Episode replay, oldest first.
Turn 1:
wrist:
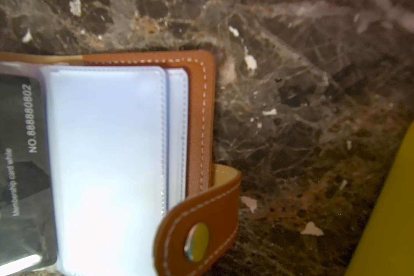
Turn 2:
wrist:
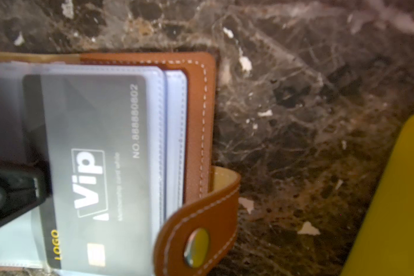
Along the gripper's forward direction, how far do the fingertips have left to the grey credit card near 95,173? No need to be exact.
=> About 13 millimetres
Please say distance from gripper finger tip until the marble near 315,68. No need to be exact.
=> About 96 millimetres
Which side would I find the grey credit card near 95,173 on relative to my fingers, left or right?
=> Left
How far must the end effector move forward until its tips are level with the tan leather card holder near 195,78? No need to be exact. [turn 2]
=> About 20 millimetres
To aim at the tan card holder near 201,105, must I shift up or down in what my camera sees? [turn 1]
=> Up
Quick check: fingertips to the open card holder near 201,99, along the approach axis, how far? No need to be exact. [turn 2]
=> About 17 millimetres
